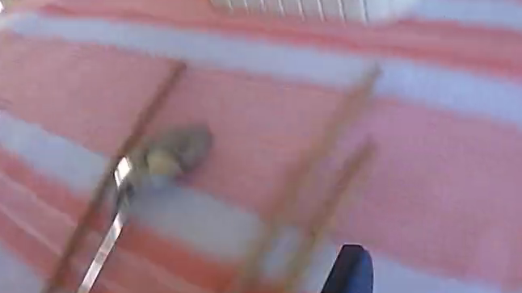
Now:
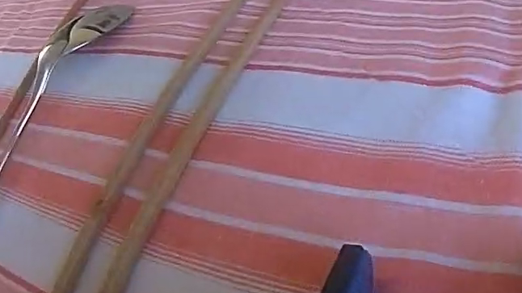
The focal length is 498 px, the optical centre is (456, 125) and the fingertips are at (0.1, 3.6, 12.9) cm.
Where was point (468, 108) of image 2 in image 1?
out of view
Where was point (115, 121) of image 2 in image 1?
[204, 274]
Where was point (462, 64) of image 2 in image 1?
out of view
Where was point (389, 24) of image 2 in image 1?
[466, 212]
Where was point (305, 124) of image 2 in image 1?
out of view
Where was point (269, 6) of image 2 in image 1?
[350, 170]
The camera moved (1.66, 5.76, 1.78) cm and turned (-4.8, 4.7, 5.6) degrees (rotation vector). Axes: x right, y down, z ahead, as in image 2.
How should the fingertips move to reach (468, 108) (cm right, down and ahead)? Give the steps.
In image 1: out of view, so can't triangulate
Depth by eye: about 16.0 cm
Right of the camera = (x - centre x) * depth / focal length = (468 - 456) * 16.0 / 498 = 0.4 cm
Down from the camera = (y - centre y) * depth / focal length = (108 - 125) * 16.0 / 498 = -0.5 cm
From the fingertips = (right, down, depth) - fingertips = (0.4, -0.5, 16.0) - (0.1, 3.6, 12.9) = (0.3, -4.1, 3.1) cm
Between the fingers? no
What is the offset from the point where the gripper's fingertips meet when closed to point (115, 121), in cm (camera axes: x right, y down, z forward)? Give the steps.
In image 1: (204, 274)
Lens distortion: too large to triangulate
Depth by eye: about 15.8 cm
Right of the camera: about -13.1 cm
Down from the camera: about -0.1 cm
From the fingertips = (right, down, depth) - fingertips = (-13.1, -0.1, 15.8) - (0.1, 3.6, 12.9) = (-13.2, -3.7, 2.9) cm
Between the fingers? no
